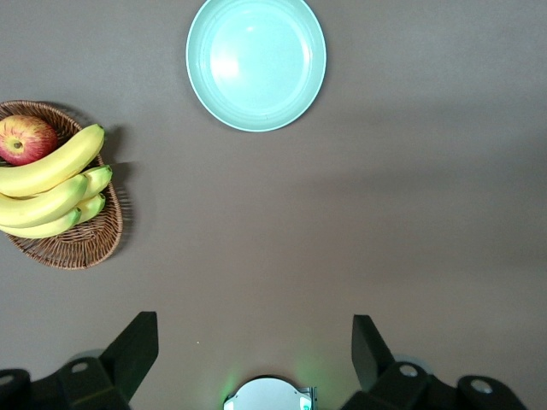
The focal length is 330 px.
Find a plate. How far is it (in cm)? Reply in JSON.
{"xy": [257, 51], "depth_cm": 48.3}
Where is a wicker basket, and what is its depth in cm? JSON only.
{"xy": [80, 248], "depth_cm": 57.3}
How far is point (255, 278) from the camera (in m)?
0.614
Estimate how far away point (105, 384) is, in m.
0.091
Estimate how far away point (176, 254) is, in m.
0.595
